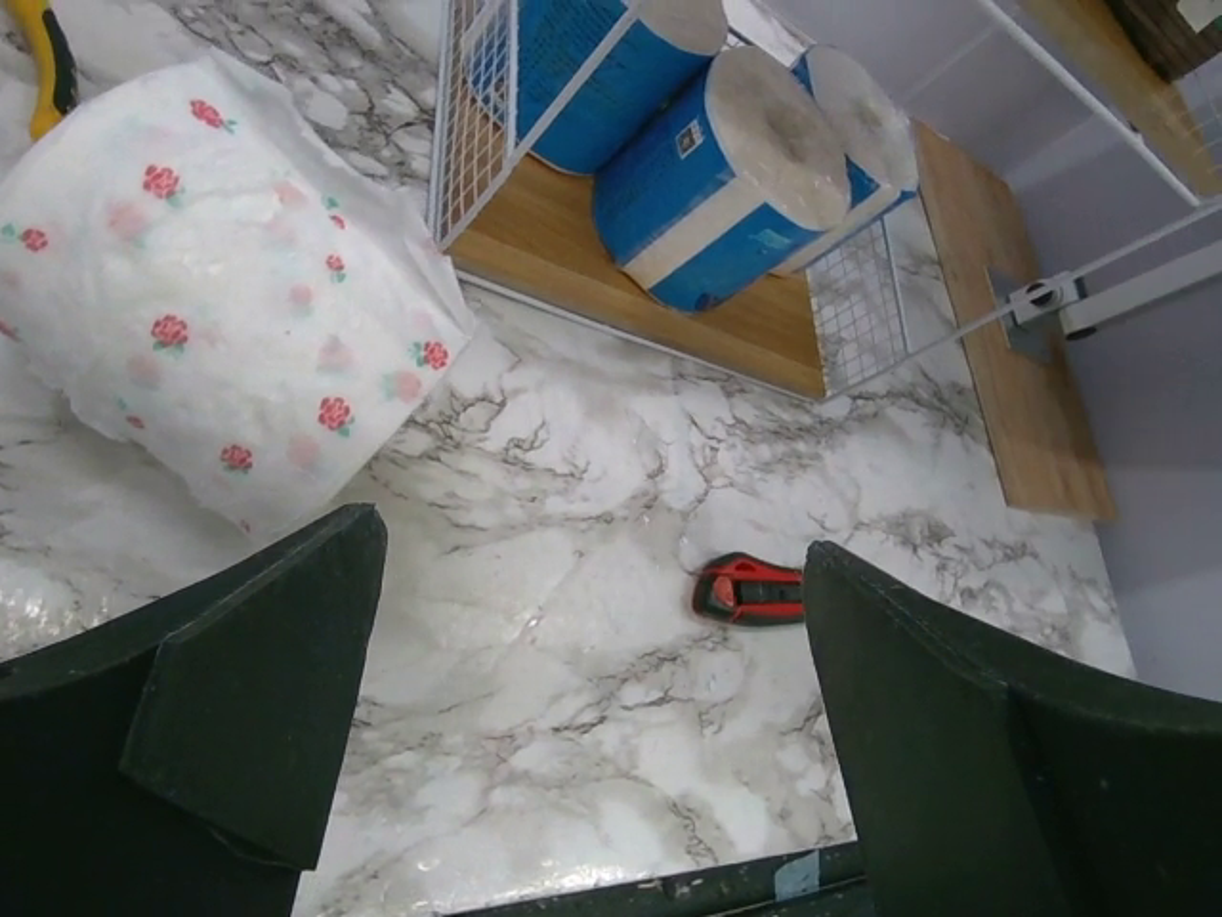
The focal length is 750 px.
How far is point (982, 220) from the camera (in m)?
0.849
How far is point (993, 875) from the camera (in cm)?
7.5
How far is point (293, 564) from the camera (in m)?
0.117
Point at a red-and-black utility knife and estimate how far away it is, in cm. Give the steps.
Position in the image: (745, 591)
Opposite edges: (748, 556), (748, 625)
Span in the image = 625 - 556 = 69 px
Physical span ~ 3.8 cm
Depth = focal length * physical span / span in the image = 750 * 3.8 / 69 = 41.3 cm
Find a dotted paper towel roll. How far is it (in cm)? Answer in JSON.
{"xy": [676, 37], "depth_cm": 36.3}
